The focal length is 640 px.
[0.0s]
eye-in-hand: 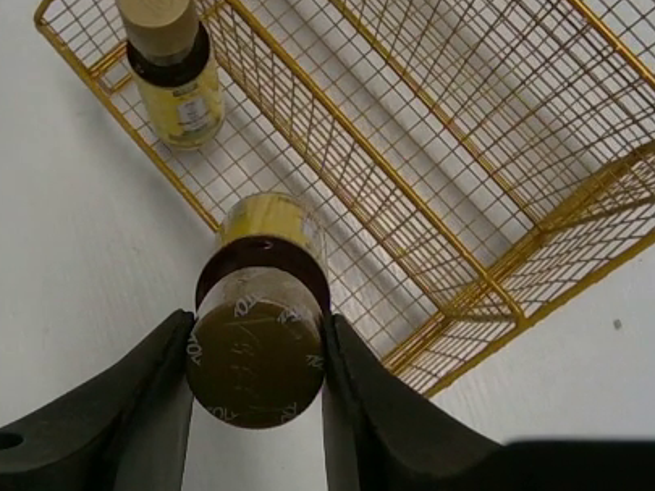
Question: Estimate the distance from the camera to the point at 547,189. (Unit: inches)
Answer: 16.6

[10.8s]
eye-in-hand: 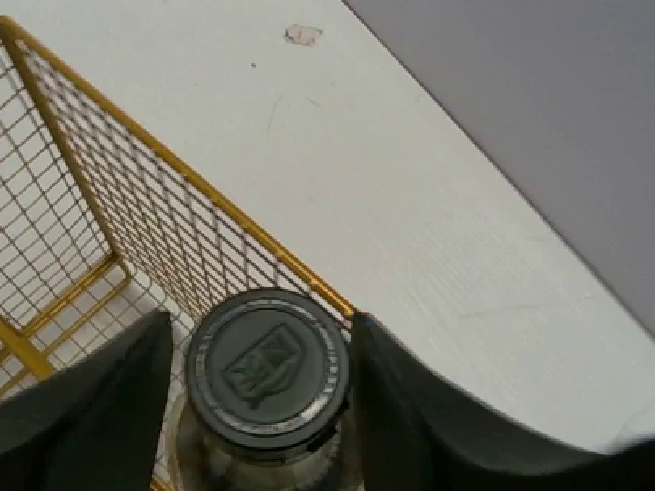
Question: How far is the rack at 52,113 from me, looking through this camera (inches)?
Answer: 10.5

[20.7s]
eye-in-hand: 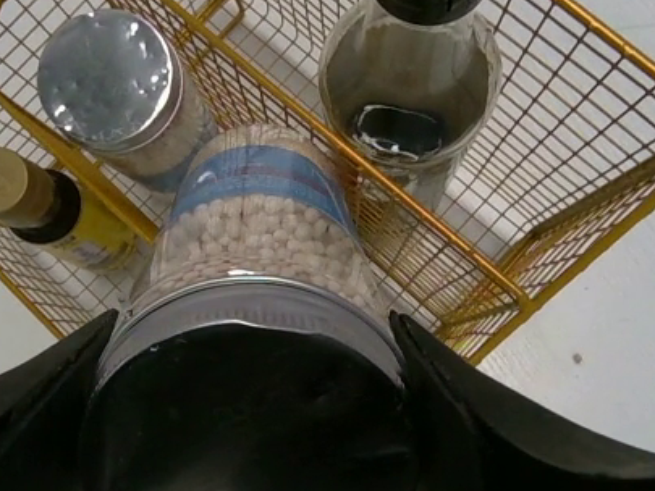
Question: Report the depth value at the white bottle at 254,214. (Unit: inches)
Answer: 5.8

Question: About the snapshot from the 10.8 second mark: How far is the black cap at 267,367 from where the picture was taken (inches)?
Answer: 4.5

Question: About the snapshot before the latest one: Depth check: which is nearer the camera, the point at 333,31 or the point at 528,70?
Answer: point at 528,70

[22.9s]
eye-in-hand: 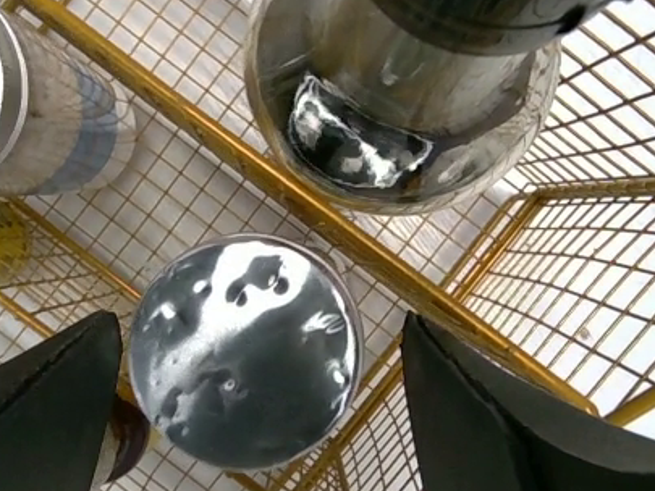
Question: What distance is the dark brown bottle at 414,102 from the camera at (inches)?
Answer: 4.1

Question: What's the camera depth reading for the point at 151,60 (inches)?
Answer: 12.9

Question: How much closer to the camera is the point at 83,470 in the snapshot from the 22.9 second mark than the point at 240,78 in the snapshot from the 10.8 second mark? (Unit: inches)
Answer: 15.2

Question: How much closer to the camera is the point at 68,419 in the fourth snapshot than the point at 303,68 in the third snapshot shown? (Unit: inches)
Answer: 12.9

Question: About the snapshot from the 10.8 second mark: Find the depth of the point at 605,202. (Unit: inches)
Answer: 16.1

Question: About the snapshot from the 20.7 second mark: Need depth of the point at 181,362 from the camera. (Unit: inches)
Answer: 3.8

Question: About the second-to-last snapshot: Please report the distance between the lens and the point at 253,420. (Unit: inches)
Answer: 4.0

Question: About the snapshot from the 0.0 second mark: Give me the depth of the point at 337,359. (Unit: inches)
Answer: 4.6

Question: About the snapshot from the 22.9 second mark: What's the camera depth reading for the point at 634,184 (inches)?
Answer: 8.8

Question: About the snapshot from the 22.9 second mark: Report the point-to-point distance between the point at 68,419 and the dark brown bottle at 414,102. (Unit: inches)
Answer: 3.2

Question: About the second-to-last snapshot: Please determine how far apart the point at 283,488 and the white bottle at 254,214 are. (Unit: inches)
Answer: 2.5

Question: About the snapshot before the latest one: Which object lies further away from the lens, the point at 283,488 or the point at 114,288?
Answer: point at 114,288

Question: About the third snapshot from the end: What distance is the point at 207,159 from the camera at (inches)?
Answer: 18.5

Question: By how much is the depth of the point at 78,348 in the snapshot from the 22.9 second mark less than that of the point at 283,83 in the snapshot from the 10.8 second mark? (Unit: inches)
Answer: 15.3

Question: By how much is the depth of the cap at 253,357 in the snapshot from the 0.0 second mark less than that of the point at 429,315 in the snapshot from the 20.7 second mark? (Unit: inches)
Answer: 11.3

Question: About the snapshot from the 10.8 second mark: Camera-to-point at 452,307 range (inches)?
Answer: 17.0

